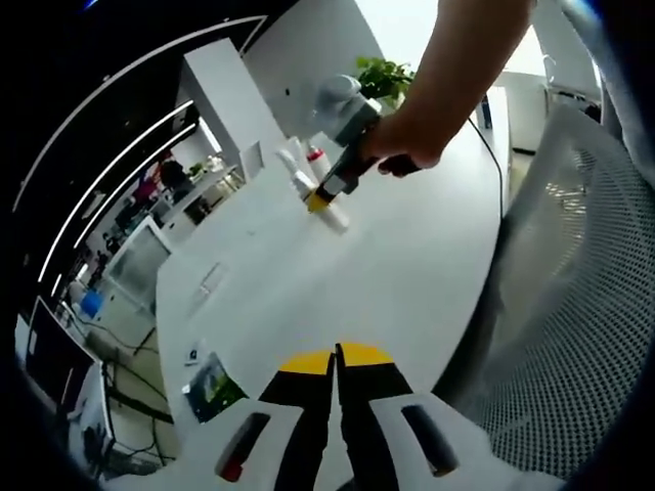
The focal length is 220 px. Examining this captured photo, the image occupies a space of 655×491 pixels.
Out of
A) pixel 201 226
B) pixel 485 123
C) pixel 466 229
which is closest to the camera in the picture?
pixel 466 229

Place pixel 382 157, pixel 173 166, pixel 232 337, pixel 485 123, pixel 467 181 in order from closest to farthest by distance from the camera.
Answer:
pixel 382 157
pixel 232 337
pixel 467 181
pixel 485 123
pixel 173 166

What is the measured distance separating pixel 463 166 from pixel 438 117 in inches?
13.37

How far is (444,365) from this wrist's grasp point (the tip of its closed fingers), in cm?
15.7

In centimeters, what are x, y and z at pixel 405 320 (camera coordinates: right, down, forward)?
(9.1, 9.2, 24.4)

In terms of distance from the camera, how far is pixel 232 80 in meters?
2.108

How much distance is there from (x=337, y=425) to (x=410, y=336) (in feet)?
0.442

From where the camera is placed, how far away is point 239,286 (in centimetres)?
43.4

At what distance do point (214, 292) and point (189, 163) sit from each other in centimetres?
553.3

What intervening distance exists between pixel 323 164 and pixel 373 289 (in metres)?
0.306

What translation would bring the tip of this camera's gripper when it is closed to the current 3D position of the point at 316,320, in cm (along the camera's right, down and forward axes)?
(-1.9, 5.8, 17.4)

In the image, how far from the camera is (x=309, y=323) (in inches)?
11.75

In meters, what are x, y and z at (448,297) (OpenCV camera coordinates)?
(0.147, 0.065, 0.239)

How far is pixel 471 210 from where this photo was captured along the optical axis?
32.0 centimetres

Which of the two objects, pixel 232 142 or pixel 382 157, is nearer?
pixel 382 157

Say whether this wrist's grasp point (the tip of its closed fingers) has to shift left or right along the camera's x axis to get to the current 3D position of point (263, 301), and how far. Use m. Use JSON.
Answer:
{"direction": "left", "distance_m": 0.121}

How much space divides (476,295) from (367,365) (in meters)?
0.220

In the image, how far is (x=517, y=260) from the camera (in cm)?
21.0

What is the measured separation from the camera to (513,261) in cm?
21.5

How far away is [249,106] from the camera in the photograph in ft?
7.873

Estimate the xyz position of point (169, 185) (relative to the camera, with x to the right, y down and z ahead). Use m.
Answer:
(-3.140, -1.152, 3.234)

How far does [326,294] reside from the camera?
0.328 metres

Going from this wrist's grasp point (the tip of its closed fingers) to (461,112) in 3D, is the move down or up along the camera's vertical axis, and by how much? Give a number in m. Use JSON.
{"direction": "up", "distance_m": 0.176}

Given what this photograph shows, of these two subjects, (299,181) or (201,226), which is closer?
(299,181)

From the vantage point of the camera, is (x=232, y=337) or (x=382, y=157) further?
(x=232, y=337)

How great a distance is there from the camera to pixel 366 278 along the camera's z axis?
1.044 ft

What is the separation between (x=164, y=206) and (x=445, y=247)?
4224 millimetres
